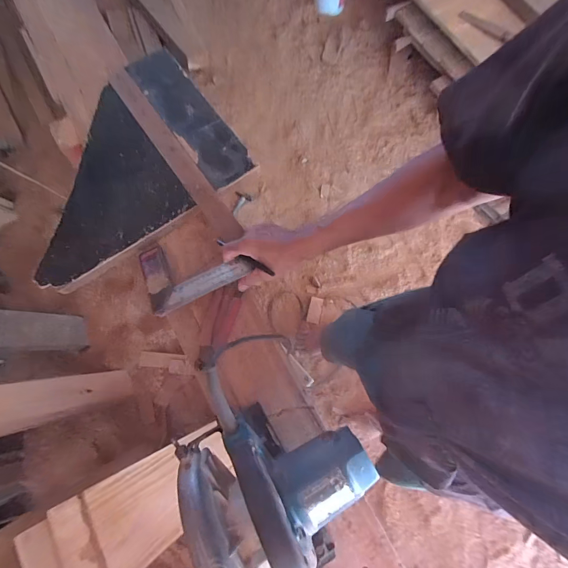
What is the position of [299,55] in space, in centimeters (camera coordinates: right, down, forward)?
(7.7, -110.1, 154.5)

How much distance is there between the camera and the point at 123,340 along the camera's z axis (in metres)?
1.118

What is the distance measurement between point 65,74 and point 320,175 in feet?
3.206

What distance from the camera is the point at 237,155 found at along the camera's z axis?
585 mm

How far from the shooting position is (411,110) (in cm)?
149.5

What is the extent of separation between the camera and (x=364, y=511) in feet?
1.604

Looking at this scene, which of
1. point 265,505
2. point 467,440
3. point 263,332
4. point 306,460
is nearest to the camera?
point 467,440

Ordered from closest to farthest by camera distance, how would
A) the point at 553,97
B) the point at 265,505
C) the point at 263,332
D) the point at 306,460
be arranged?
the point at 553,97, the point at 265,505, the point at 306,460, the point at 263,332

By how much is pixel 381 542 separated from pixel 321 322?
83.5 centimetres

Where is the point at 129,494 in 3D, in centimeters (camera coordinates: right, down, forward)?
(-33.6, 45.8, 70.0)

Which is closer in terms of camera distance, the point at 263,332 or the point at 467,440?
the point at 467,440

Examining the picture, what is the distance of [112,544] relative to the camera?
2.035 feet

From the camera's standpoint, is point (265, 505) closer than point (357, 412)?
Yes

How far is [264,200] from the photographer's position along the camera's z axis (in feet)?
4.519

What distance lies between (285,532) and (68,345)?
99.3 centimetres

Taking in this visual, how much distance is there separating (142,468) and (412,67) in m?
1.899

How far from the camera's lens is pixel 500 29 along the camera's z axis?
1.193 metres

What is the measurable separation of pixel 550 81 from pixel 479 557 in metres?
1.426

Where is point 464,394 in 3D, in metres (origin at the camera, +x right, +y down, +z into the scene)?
(0.163, 0.100, 0.290)

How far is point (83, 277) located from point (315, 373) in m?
0.899

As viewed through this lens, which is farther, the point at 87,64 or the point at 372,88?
the point at 372,88

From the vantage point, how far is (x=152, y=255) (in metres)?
0.546

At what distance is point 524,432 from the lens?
225mm
